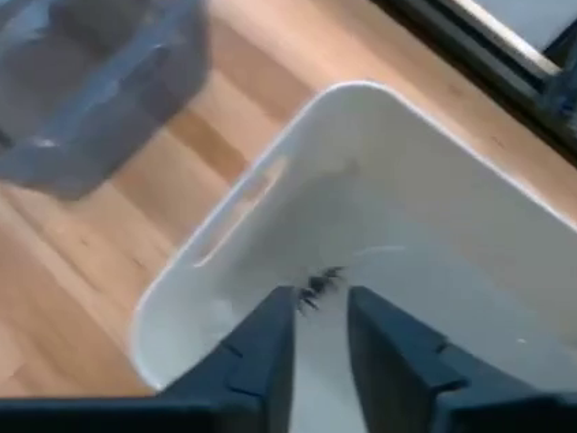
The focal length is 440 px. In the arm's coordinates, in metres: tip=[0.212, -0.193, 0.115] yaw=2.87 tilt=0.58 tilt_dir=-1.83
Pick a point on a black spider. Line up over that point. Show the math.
Black spider: pixel (318, 286)
Spot straight below the gripper: (304, 315)
Gap right in the picture ~ 0.007 m
Gap up in the picture ~ 0.015 m
Picture right, in the arm's axes = (cos(yaw), sin(yaw)) = (cos(2.87), sin(2.87)) = (-0.963, 0.268)
Picture up, in the arm's axes = (-sin(yaw), cos(yaw)) = (-0.268, -0.963)
Move = gap right * picture right + gap up * picture up = 0.007 * (-0.963, 0.268) + 0.015 * (-0.268, -0.963) = (-0.011, -0.013) m
Goal = tip + move = (0.212, -0.193) + (-0.011, -0.013) = (0.201, -0.206) m
Length of the move = sqrt((-0.011)**2 + (-0.013)**2) = 0.017 m
Already lined up (within 0.02 m)? 0.017 < 0.02, so yes
